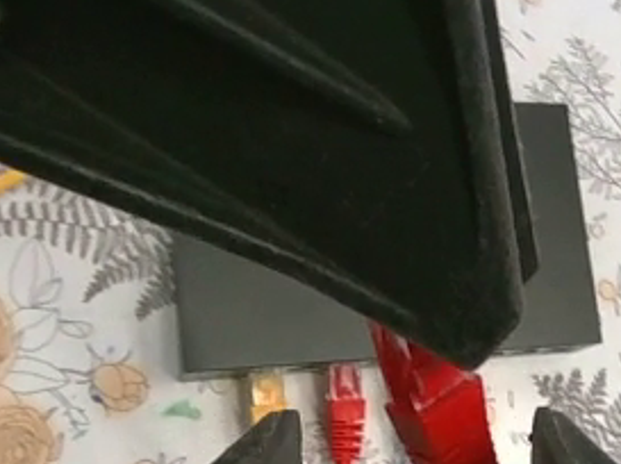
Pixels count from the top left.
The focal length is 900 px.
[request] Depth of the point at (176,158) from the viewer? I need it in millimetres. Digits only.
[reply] 108
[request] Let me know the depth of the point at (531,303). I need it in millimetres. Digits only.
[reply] 332
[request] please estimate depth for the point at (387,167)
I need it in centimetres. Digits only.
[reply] 10.7
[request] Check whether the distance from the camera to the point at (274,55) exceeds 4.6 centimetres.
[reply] Yes
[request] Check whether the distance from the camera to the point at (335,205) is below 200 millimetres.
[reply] Yes
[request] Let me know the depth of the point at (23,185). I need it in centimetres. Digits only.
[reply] 33.4
